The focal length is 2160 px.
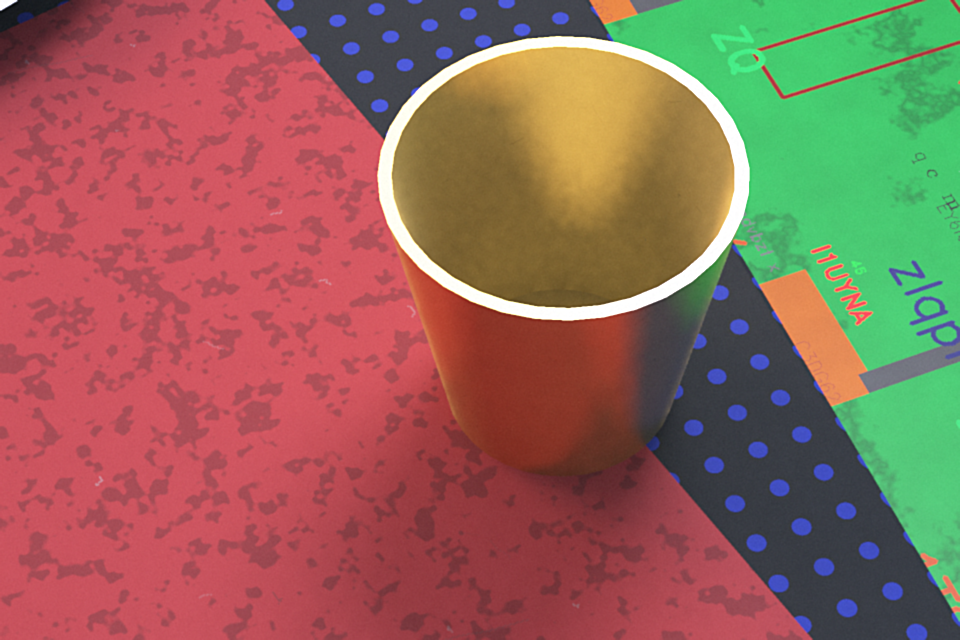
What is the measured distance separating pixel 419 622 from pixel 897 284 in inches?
39.98

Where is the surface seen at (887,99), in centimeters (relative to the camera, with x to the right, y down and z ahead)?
(30.2, -16.3, 160.4)

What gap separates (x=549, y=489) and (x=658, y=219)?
75 mm

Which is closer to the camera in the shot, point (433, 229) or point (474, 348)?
point (474, 348)

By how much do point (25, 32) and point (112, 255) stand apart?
0.094m

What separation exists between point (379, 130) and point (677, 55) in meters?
1.025

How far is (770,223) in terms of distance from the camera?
60.48 inches

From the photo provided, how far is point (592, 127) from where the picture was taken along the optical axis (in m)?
0.552

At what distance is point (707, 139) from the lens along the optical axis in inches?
20.76

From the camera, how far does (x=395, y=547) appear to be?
551mm

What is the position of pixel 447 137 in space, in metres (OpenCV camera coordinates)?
(-0.008, -0.046, 0.540)

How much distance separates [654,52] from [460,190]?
110.5 centimetres

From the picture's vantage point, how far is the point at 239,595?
21.39 inches

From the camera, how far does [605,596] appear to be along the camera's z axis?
0.541m

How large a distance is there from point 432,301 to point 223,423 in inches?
3.70

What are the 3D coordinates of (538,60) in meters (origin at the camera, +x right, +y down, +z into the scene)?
(0.015, -0.065, 0.538)

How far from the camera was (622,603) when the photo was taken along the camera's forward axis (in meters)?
0.540

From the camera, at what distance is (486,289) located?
584 mm

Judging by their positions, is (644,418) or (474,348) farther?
(644,418)

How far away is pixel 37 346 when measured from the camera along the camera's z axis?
59.1 centimetres
